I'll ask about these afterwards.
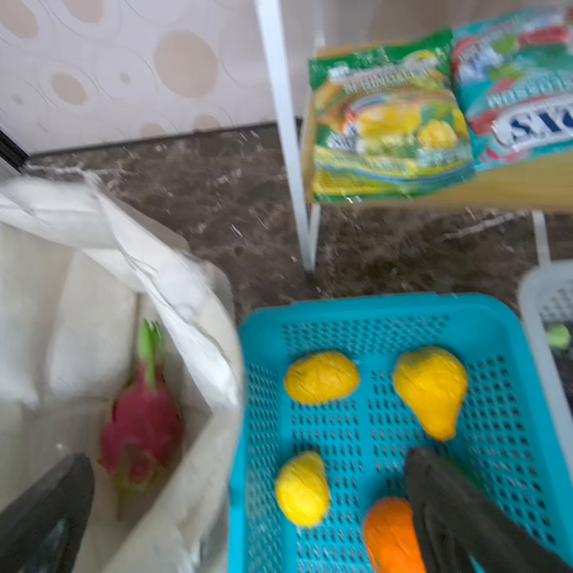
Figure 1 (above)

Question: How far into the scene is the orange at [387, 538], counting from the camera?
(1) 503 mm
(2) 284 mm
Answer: (2) 284 mm

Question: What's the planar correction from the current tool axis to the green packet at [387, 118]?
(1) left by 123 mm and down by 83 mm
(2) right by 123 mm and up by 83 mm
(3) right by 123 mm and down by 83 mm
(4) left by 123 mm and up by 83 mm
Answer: (2) right by 123 mm and up by 83 mm

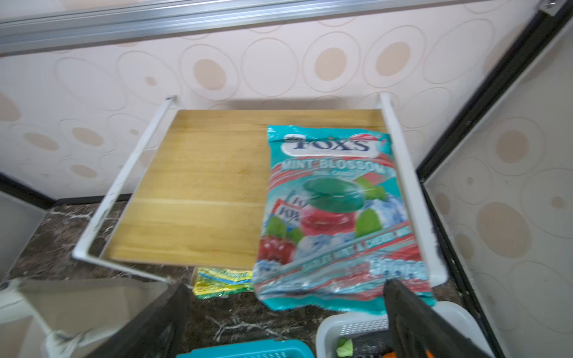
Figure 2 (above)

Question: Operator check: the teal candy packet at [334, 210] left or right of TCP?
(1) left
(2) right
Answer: (2) right

